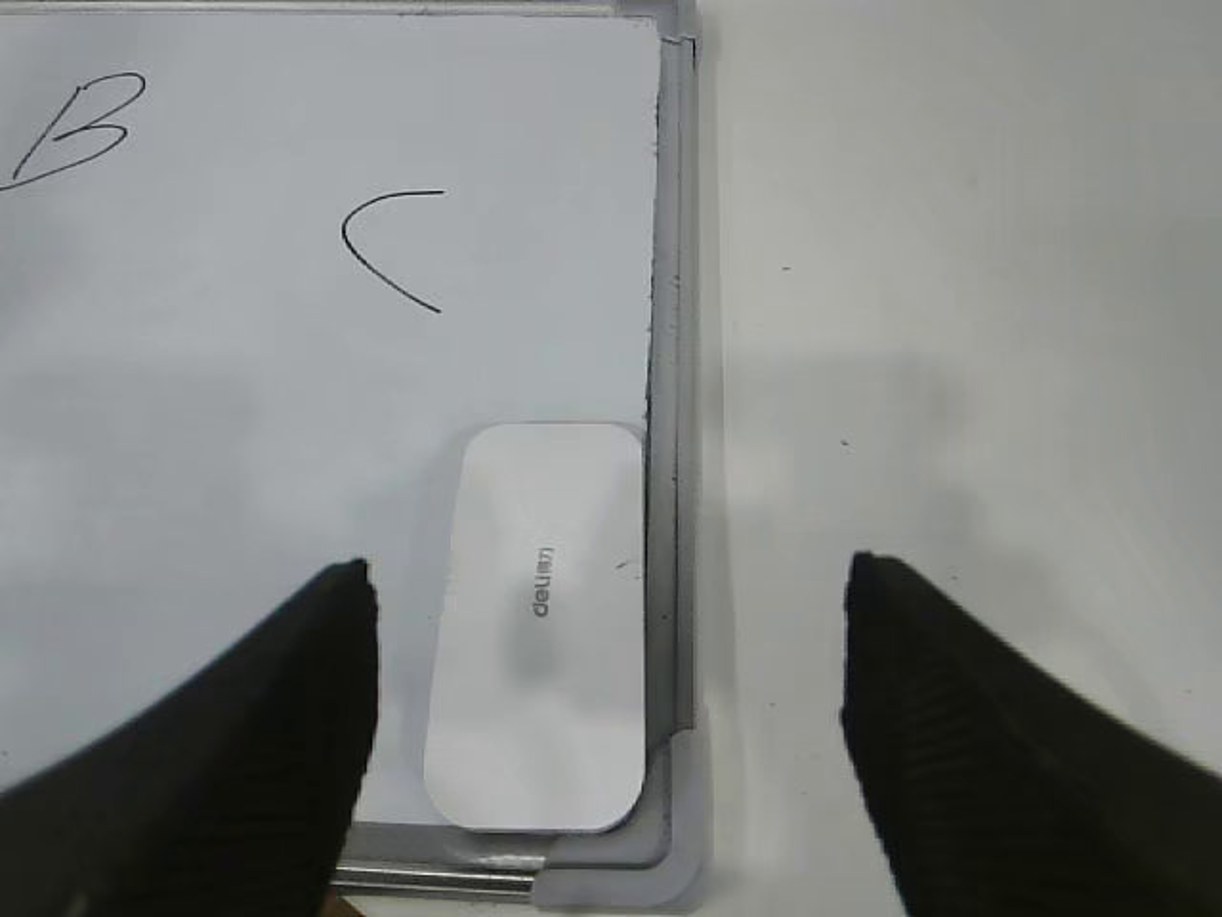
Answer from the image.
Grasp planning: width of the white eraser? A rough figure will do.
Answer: approximately 60 mm
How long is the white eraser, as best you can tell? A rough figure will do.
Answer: approximately 130 mm
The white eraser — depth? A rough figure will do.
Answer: approximately 272 mm
